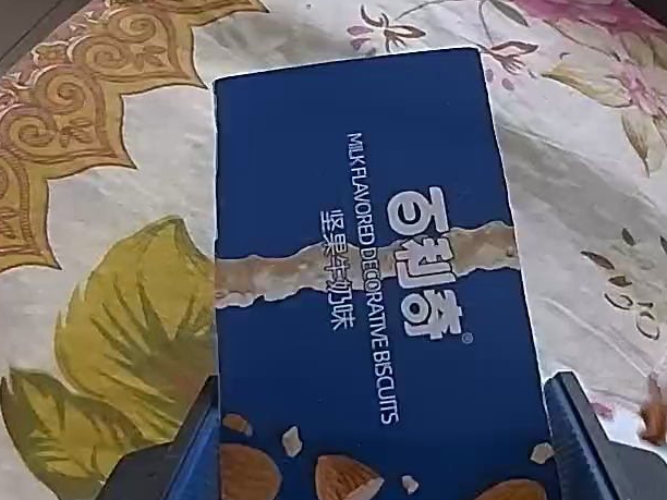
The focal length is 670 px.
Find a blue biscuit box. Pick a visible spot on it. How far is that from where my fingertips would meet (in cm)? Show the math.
Where the fingertips would meet: at (391, 402), depth ~ 13.1 cm
Blue biscuit box: at (384, 461), depth ~ 10.2 cm
Ahead = object depth - fingertip depth = 10.2 - 13.1 = -2.9 cm
Right of the fingertips ~ -0.1 cm
Down from the fingertips ~ 0.2 cm
Total distance = sqrt(ahead**2 + right**2 + down**2) = sqrt((-2.9)**2 + (-0.1)**2 + 0.2**2) = 2.9 cm
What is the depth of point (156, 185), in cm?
29.6
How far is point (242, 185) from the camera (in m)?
0.120
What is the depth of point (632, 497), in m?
0.084
